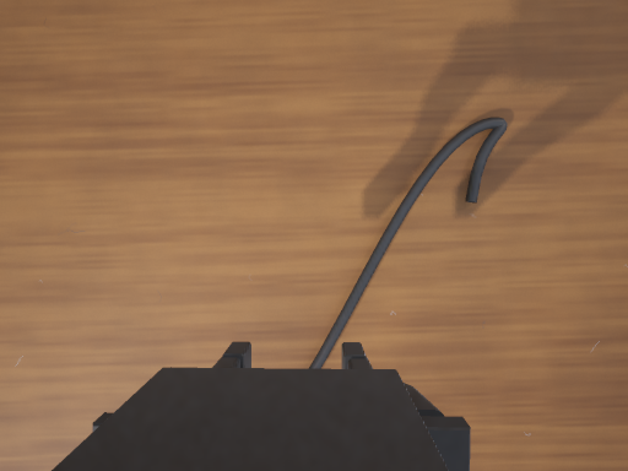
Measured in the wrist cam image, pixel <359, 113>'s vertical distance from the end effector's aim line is twelve centimetres up.
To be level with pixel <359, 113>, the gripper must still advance six centimetres.
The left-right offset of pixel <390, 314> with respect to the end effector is five centimetres to the right.
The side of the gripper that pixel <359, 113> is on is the right.
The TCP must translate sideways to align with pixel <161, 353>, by nine centimetres to the left.
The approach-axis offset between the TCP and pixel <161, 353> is six centimetres.
